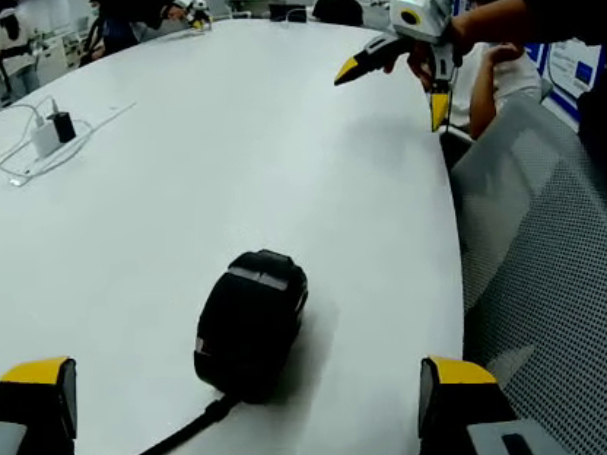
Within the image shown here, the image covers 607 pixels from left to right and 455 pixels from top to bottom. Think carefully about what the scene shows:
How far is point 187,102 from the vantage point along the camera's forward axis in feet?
1.735

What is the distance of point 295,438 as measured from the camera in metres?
0.166

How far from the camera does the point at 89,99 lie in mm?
567

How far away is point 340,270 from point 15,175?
20.45 inches

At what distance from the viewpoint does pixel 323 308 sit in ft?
0.796

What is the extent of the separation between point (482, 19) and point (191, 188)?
48.5 centimetres

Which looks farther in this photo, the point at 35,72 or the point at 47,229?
the point at 35,72

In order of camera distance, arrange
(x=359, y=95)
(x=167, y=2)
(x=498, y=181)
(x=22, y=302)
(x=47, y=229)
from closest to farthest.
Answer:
(x=22, y=302)
(x=47, y=229)
(x=498, y=181)
(x=359, y=95)
(x=167, y=2)

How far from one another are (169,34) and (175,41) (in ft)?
1.016

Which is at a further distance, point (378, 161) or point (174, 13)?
point (174, 13)

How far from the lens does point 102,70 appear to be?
2.548 ft

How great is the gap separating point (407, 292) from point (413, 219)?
99 mm

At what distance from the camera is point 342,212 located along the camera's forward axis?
32.9 centimetres

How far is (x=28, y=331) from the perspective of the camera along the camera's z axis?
0.589 ft

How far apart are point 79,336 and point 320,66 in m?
0.815

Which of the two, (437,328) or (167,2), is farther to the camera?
(167,2)

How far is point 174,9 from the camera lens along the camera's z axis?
41.95 inches

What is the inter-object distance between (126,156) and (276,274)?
35.2 centimetres

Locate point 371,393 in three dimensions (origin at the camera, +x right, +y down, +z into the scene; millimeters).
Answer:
(52, 116, 193)

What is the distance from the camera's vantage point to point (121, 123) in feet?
1.528

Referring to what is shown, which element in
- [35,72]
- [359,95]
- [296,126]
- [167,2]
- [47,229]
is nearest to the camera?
[47,229]

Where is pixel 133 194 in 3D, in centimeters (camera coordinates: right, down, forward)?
(-19.9, -3.8, 32.3)

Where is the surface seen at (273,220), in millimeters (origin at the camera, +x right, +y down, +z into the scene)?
(-30, -7, 311)
